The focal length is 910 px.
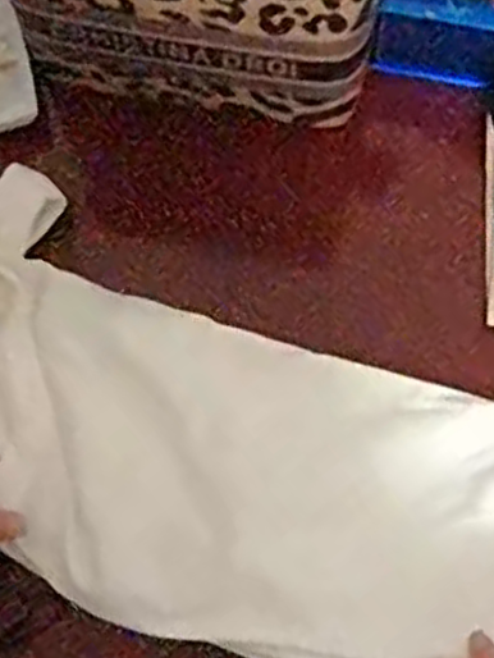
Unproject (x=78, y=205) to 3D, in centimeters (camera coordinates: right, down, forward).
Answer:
(-12.8, -9.3, 69.9)

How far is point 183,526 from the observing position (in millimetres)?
561

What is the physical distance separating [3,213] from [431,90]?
308mm

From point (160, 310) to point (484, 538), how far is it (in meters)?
0.25

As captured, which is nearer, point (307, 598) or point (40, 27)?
point (307, 598)

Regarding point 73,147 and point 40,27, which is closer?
point 40,27

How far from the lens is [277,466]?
57.0 cm

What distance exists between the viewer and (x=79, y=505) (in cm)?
56.4

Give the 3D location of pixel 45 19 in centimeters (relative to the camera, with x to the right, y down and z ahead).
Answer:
(-13.2, -20.1, 61.0)

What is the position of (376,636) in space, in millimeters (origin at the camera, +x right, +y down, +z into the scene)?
(78, 185, 531)

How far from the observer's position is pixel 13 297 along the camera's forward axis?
593 mm

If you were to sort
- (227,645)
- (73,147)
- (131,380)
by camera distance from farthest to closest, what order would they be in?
(73,147) → (131,380) → (227,645)

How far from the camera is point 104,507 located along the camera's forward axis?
565 millimetres

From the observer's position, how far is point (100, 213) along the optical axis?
27.70 inches

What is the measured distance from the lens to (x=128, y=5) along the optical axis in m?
0.58

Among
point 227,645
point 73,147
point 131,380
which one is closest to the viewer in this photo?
point 227,645

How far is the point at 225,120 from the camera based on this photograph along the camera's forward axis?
67.3 centimetres

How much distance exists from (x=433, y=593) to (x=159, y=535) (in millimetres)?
172

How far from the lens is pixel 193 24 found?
579mm

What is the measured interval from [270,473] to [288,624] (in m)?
0.09

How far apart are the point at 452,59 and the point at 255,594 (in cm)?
38.0

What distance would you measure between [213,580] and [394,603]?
11.1 cm
